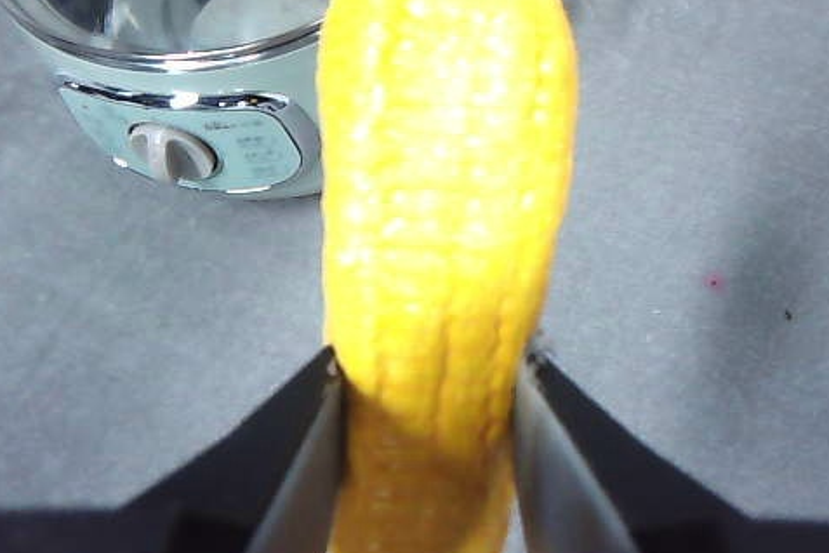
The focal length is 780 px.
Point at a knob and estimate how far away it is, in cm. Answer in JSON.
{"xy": [174, 155], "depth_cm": 36.1}
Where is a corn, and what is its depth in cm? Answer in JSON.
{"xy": [449, 70], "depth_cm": 10.6}
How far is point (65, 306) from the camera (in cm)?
42.6
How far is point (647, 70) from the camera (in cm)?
45.3
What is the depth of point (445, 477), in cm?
12.0
